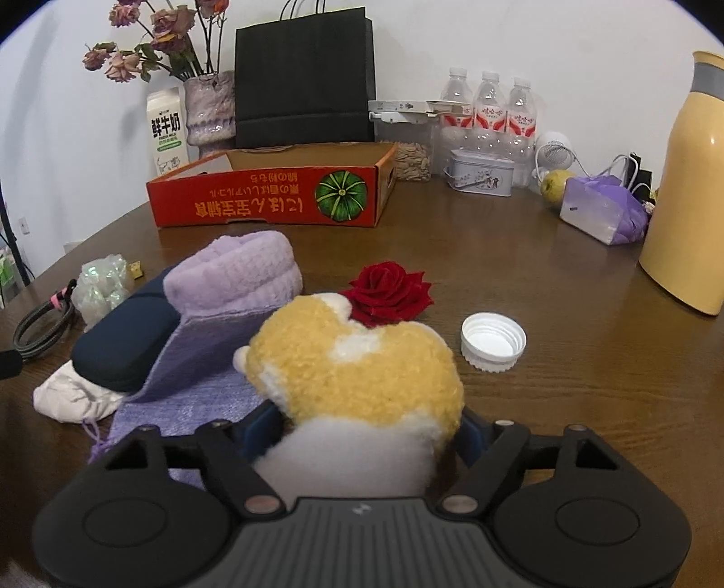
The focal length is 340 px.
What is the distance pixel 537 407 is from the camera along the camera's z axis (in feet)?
0.544

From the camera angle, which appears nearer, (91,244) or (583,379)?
(583,379)

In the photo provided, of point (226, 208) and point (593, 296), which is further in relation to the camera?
point (226, 208)

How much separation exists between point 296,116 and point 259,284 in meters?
0.462

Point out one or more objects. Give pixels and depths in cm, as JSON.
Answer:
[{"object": "red cardboard box", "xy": [272, 195], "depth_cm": 35.5}, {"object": "purple cloth", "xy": [204, 376], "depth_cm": 17.4}, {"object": "red rose", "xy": [389, 292], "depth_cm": 20.6}, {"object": "wooden table", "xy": [566, 371], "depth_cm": 18.6}]

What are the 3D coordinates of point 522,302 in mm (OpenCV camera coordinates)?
(128, -19, 249)

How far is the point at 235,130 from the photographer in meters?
0.534

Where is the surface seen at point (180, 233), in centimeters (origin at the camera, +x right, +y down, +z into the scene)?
(-24.1, -12.3, 38.5)

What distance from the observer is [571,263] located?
1.015 ft

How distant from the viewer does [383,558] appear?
0.043 metres

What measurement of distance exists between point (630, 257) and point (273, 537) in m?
0.490

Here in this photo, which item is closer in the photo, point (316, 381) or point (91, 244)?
point (316, 381)

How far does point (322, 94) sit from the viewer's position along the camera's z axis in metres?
0.468

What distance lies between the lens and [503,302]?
9.81 inches

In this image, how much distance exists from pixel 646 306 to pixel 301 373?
336 millimetres

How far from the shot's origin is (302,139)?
52.0 cm

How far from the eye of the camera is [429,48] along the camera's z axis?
18.39 inches

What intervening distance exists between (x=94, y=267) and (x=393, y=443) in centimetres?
26.3
